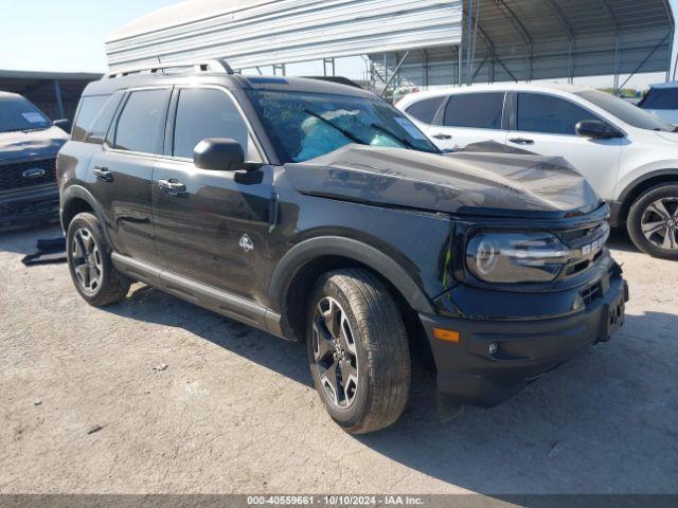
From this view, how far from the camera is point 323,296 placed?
273 cm

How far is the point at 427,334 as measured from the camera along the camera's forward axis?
2.30 metres

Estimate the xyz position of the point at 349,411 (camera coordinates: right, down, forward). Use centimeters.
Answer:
(5, 79, 262)

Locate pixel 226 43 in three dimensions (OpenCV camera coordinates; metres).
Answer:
(-3.51, -6.54, 16.25)

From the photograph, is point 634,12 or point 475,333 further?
point 634,12

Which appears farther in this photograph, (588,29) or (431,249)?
(588,29)

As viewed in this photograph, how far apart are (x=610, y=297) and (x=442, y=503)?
131 centimetres

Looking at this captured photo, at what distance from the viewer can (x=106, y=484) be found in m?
2.40

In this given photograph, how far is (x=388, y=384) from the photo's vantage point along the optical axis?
244 cm

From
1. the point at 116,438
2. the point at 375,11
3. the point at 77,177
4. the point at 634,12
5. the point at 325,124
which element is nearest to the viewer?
the point at 116,438

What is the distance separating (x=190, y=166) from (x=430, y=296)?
6.26 feet

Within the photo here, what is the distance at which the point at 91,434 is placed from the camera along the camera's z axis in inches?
109

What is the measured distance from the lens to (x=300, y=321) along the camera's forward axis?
2986 mm

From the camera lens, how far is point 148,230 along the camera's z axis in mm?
3744

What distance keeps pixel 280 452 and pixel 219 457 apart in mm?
295

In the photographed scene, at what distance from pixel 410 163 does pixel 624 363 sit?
1931 mm

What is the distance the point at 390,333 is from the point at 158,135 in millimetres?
2338

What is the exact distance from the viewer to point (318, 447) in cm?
264

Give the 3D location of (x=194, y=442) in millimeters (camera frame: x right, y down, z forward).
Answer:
(-745, 974, 2691)

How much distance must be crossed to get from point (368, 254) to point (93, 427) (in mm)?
1788

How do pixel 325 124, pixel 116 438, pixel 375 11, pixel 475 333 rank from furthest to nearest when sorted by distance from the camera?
1. pixel 375 11
2. pixel 325 124
3. pixel 116 438
4. pixel 475 333

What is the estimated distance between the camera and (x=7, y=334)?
4074mm

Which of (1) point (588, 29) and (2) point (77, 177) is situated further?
(1) point (588, 29)
